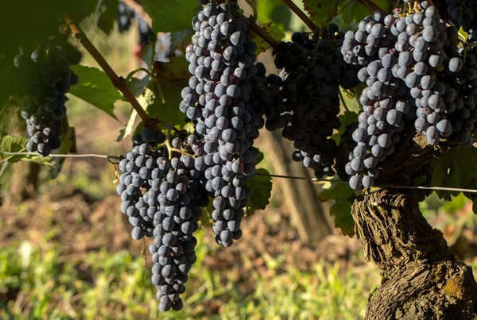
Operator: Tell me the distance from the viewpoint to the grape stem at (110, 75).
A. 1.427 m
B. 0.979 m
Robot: B
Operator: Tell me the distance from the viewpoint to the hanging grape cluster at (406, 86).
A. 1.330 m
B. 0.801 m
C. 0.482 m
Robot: B
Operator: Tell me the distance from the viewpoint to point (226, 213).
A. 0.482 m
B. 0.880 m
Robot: B
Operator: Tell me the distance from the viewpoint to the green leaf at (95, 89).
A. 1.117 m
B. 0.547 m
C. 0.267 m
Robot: A
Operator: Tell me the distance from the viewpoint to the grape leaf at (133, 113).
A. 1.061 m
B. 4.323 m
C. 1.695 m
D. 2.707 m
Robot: A
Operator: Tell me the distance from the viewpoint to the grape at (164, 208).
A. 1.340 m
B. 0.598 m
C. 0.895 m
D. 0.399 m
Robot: C
